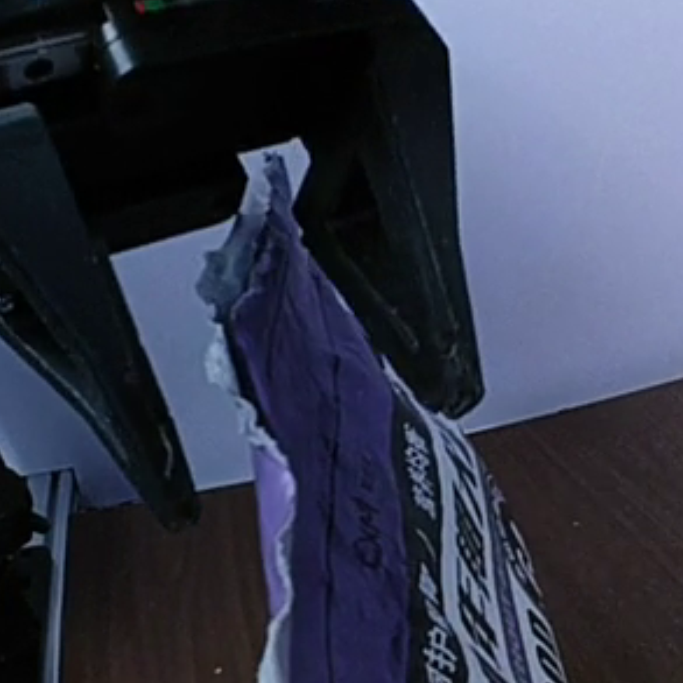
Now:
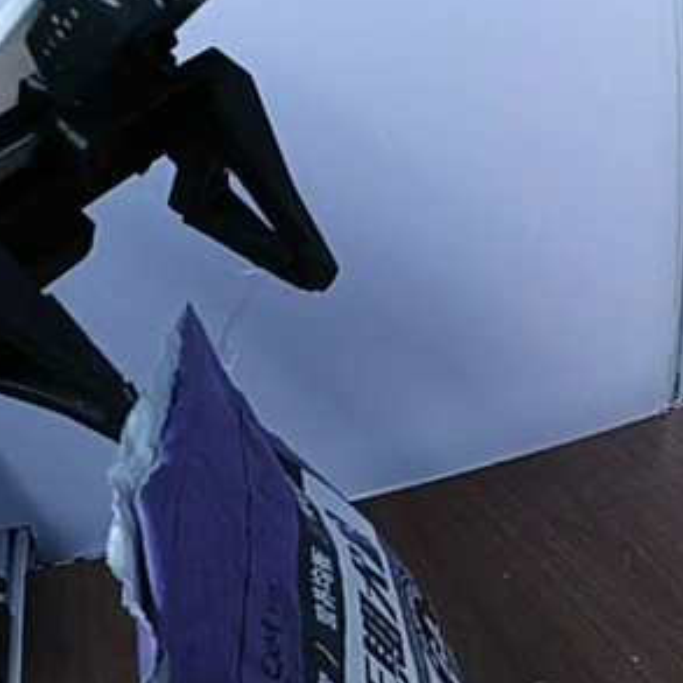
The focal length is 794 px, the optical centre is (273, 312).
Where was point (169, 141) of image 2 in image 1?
moved
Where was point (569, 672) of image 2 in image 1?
[646, 626]
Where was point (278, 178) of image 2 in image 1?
moved
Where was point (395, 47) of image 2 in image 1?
out of view
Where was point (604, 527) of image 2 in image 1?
[677, 478]
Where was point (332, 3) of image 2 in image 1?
out of view
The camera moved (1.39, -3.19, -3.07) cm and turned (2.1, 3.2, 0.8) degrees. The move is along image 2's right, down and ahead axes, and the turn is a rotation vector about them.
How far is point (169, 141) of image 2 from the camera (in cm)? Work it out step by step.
In image 1: it moved, so can't triangulate
Estimated depth ≈ 27.3 cm
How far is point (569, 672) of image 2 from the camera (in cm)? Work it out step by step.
In image 1: (646, 626)
Lens distortion: too large to triangulate
Estimated depth ≈ 46.5 cm
